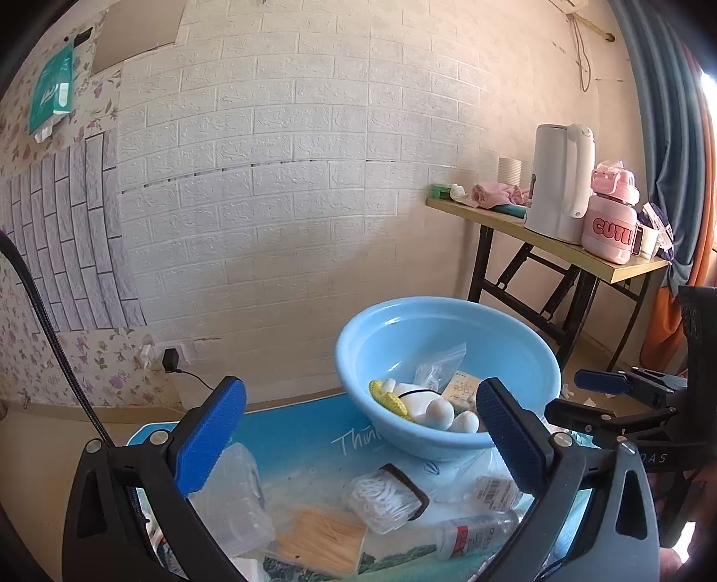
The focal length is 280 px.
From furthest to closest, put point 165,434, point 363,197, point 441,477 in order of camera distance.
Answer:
point 363,197
point 441,477
point 165,434

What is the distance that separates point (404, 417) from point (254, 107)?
70.4 cm

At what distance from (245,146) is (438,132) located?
538mm

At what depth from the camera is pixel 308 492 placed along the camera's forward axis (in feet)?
0.708

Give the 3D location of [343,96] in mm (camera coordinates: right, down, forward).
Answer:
(-41, -521, 564)

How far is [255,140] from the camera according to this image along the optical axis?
554 millimetres

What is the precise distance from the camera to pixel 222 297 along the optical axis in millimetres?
701

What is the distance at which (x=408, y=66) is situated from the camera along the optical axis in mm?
560

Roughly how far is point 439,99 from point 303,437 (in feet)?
2.890

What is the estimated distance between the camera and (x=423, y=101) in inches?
24.58

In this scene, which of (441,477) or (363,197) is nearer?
(441,477)

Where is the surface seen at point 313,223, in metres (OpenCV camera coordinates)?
(-0.124, -0.201, 0.700)

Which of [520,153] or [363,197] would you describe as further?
[520,153]

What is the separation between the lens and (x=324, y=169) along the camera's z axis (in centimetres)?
64.6

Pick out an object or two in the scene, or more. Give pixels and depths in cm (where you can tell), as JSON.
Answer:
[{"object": "clear plastic box", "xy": [237, 497]}, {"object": "folding table", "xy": [560, 251], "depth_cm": 37.6}, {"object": "yellow hat", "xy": [393, 404], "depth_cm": 22.3}, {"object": "light blue basin", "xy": [515, 340], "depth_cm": 32.2}, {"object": "clear bag", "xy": [438, 365]}, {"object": "small bottle", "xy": [475, 530]}]

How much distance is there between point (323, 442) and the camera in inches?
10.86

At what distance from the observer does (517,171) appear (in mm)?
642

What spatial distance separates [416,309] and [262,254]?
1.556ft
